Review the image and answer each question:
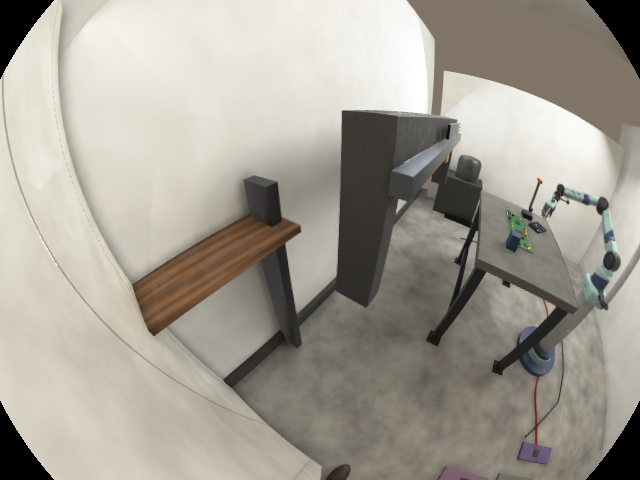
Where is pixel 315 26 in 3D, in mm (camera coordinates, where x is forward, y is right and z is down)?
(607, -19, -924)

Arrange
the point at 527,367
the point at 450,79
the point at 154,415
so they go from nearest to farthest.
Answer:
the point at 154,415 → the point at 527,367 → the point at 450,79

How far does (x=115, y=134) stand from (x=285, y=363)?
1.403 meters

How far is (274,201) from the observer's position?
685mm

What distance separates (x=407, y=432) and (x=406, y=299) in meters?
1.018

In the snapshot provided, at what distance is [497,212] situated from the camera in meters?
1.173

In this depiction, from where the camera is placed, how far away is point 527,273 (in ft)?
2.290

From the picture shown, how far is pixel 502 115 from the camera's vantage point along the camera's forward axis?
1766mm

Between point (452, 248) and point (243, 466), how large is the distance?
97.76 inches

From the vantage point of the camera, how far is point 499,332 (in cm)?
120.6

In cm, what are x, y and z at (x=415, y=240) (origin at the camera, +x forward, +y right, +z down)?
(221.0, 104.7, 0.5)

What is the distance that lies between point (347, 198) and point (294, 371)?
1.099 metres

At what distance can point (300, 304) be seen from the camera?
141.0 centimetres

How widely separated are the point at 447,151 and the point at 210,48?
1.145 meters

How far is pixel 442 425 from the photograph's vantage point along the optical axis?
0.779 meters

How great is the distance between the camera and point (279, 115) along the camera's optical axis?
72.0 cm

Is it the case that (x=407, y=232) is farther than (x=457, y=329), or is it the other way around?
(x=407, y=232)

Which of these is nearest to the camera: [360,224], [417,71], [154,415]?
[154,415]

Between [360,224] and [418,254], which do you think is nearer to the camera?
[360,224]

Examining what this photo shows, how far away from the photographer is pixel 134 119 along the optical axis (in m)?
0.344

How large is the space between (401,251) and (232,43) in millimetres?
2098

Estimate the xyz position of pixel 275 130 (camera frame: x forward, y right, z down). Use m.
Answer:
(0.739, -0.170, -0.417)

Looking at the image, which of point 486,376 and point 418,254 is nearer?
point 486,376
